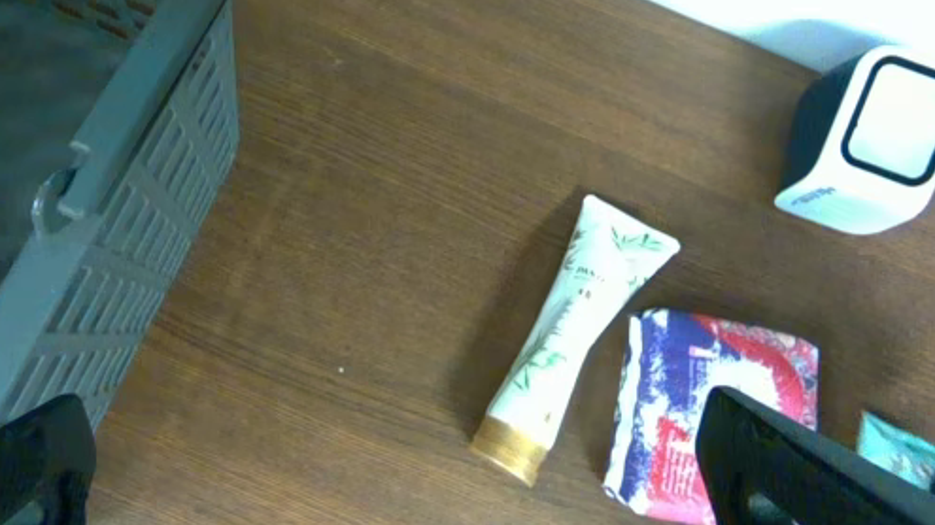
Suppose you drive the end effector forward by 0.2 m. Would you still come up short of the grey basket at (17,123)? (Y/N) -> Y
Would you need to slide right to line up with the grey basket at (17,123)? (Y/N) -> N
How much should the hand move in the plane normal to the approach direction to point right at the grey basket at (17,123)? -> left by 0.266 m and down by 0.060 m
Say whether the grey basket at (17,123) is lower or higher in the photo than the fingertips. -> higher
